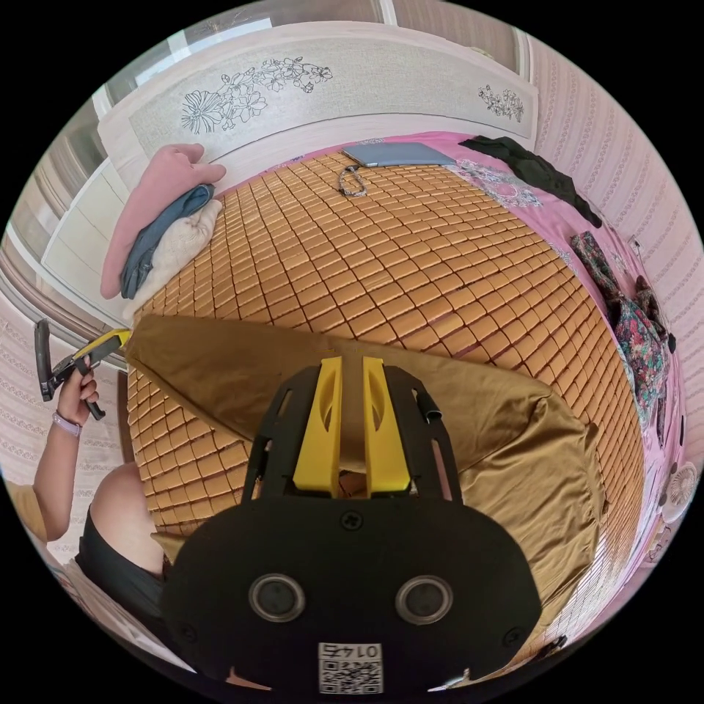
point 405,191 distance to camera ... 315 mm
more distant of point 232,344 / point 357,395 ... Point 232,344
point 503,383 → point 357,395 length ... 157 mm
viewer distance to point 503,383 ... 183 mm
